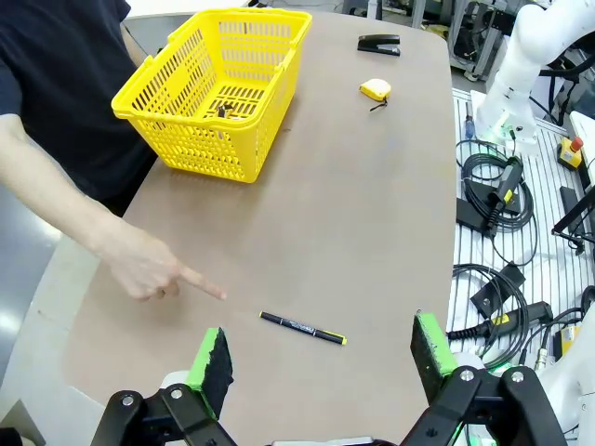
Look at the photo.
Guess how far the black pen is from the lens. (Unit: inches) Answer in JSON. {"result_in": 18.8}
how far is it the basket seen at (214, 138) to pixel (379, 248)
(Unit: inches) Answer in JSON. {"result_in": 12.4}
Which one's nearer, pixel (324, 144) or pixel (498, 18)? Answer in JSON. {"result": "pixel (324, 144)"}
